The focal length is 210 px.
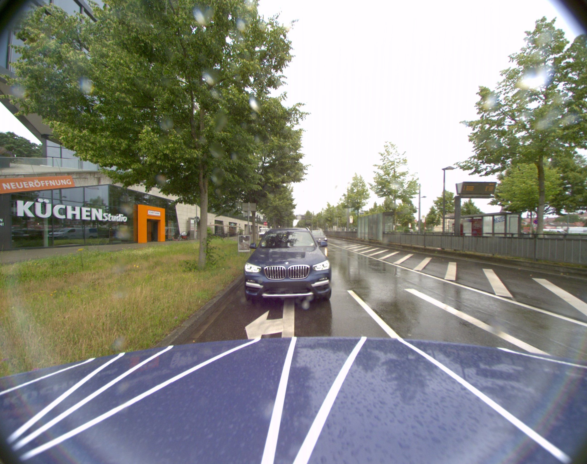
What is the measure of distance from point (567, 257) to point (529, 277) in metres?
1.02

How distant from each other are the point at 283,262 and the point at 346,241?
82.9ft

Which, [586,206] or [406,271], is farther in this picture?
[586,206]

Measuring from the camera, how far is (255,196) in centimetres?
1619

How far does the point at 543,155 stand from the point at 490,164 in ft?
6.04

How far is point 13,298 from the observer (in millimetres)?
4282

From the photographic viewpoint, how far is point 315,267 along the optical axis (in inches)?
160

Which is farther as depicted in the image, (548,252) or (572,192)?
(572,192)

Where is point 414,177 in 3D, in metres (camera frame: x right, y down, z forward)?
(9.33, -4.42, 16.06)

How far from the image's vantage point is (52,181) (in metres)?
14.0

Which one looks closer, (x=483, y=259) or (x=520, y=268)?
(x=520, y=268)

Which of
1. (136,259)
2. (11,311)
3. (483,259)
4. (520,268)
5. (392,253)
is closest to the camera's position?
(11,311)

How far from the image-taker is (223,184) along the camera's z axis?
28.6 feet

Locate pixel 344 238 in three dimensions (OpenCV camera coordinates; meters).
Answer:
(7.70, 0.62, 31.63)

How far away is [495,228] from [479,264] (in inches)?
714

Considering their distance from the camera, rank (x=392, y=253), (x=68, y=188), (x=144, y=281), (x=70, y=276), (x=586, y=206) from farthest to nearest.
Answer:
(x=586, y=206)
(x=68, y=188)
(x=392, y=253)
(x=70, y=276)
(x=144, y=281)

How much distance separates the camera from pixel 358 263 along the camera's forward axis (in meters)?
10.2

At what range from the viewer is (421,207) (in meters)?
32.2

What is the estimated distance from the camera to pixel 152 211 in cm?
2300

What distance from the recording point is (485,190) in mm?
10182

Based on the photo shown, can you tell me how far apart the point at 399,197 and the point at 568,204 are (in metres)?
22.9

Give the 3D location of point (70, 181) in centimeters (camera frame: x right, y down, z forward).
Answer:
(-1637, -387, 1507)

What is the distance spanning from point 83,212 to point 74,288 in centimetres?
1548
